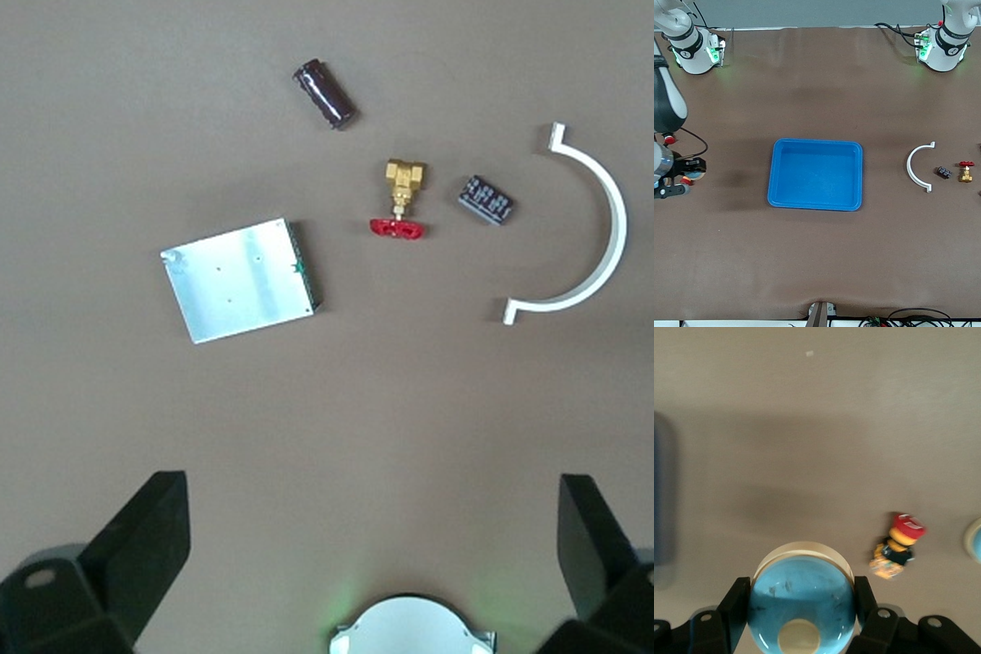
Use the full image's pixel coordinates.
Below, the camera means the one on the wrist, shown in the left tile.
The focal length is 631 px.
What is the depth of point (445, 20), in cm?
58.3
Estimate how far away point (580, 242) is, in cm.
62.1
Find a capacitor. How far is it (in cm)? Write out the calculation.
Pixel: (325, 95)
Edges: (303, 64), (349, 122)
Apparent size = sqrt((349 - 303)^2 + (122 - 64)^2) = 74 px
Actual size: about 6.8 cm
Distance = focal length * actual size / apparent size = 631 * 6.8 / 74 = 58.0 cm
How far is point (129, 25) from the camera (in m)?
0.602
